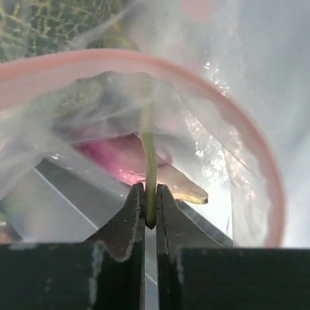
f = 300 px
[request] Let me check the distance from the surface at <223, 172> to the surface at <233, 62>. (in cm) Return JSON.
[reply] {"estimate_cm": 8.9}
[request] How much farther from the camera is the surface at <280, 169> than the surface at <229, 20>, in cm? Return JSON.
[reply] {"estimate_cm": 2.7}
[request] what depth is the surface at <232, 198> at
(in cm) Return JSON.
[reply] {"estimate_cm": 23.7}
[request] I want to know how far the surface at <281, 167> is from the camera. (in cm) Return JSON.
[reply] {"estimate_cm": 19.5}
